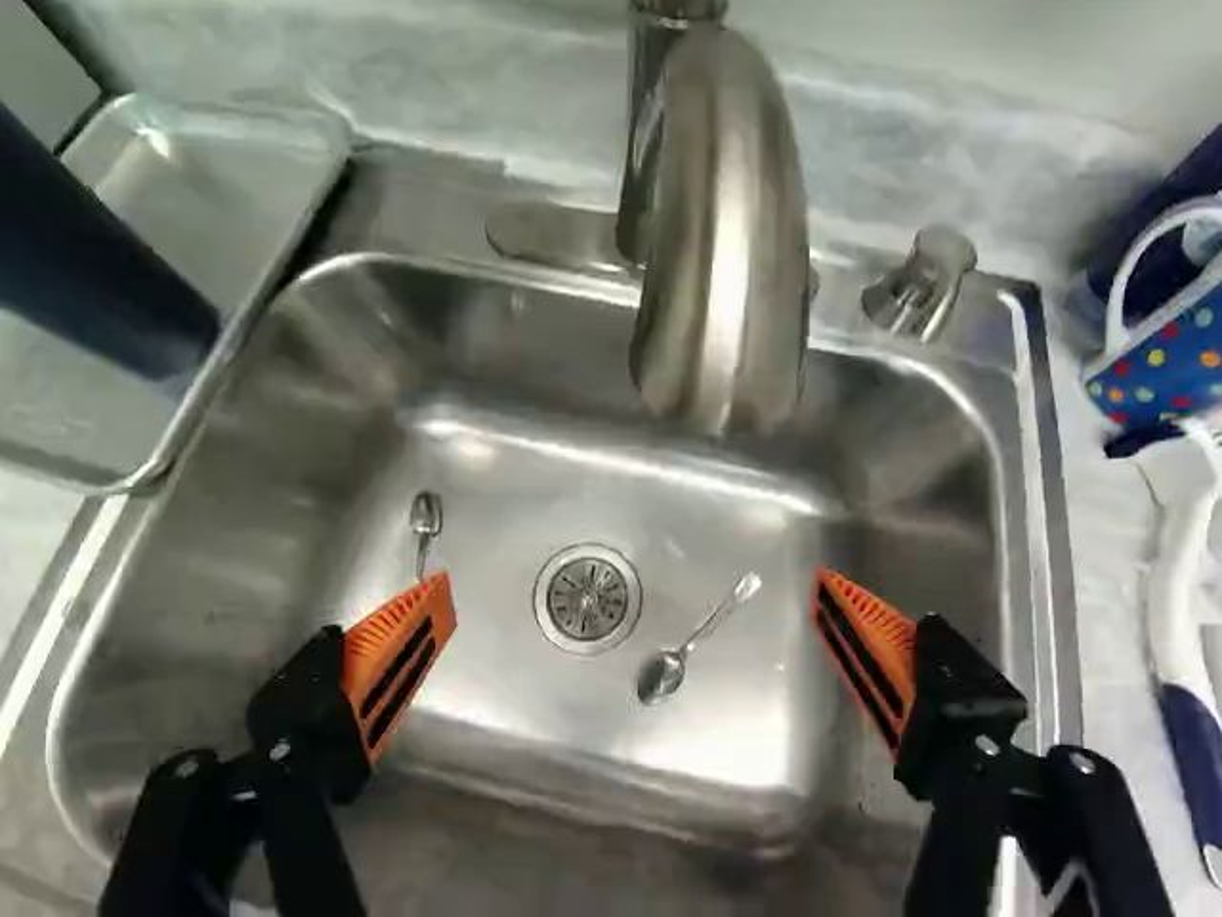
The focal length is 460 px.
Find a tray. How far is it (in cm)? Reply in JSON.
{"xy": [273, 237], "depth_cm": 35.3}
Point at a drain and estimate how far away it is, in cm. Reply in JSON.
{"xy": [587, 598], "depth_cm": 48.5}
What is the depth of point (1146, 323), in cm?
29.3
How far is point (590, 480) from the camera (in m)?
0.513
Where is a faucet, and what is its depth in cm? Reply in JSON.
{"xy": [716, 287], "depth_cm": 11.4}
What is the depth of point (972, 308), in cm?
35.7
